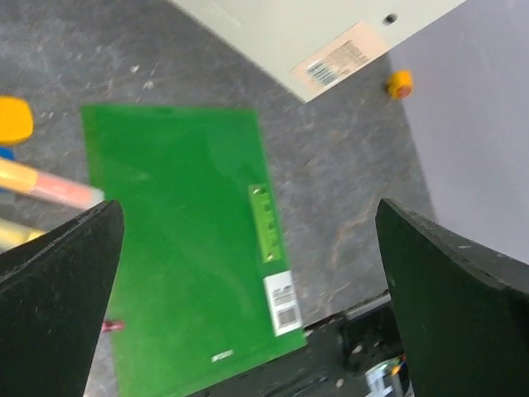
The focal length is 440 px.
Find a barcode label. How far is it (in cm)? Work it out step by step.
Position in the image: (276, 283)
Edge pixels: (276, 275), (289, 331)
Size in the image = √((289 - 276)² + (331 - 275)²) = 57 px
Actual size ≈ 7.0 cm
Distance from the camera = focal length · actual size / size in the image = 440 · 7.0 / 57 = 54.0 cm
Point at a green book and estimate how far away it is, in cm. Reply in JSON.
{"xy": [205, 306], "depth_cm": 48.8}
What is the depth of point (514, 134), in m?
0.80
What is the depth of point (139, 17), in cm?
54.2
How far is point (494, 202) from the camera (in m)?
0.83
